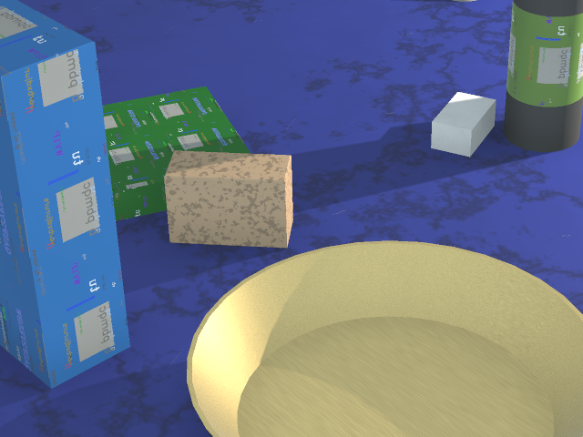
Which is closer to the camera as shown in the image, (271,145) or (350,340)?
(350,340)

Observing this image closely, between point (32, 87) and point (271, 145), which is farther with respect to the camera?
point (271, 145)

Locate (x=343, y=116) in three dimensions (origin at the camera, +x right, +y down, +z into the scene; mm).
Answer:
(43, -83, 1100)

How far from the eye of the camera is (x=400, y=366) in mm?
825

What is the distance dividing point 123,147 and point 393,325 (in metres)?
0.280

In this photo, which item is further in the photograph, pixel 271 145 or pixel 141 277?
pixel 271 145

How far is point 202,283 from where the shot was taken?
0.910 metres

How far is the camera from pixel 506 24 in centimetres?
124.1

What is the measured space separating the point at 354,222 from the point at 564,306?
206mm

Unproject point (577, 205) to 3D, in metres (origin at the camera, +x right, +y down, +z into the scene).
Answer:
(0.209, -0.010, 0.980)

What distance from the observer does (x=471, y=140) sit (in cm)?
103.4

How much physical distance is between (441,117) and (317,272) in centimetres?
24.1

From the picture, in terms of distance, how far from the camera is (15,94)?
0.713m

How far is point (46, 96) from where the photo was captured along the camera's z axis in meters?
0.728

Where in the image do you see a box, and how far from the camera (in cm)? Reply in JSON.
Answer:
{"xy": [230, 198], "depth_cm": 92.5}

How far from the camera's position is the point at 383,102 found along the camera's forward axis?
112.0 centimetres

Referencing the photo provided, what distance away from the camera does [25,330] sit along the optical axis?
81.6 centimetres

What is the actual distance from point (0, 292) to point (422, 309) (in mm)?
267
